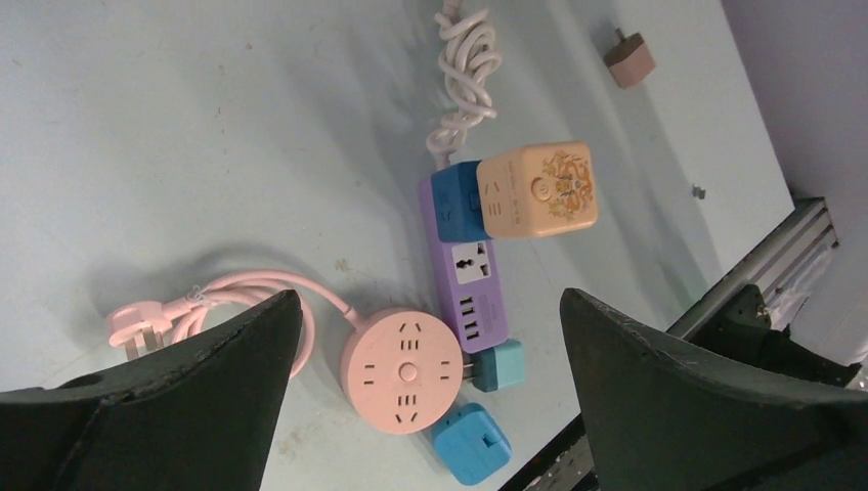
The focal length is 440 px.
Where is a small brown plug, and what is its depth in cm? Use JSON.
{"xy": [627, 58], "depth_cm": 47.1}
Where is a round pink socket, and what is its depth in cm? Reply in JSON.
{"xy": [406, 370], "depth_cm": 35.9}
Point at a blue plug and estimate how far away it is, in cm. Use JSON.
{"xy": [470, 444], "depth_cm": 38.7}
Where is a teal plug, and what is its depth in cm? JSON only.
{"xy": [496, 365], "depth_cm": 39.7}
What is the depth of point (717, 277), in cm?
56.3
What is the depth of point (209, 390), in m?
0.09
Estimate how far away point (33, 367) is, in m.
0.29
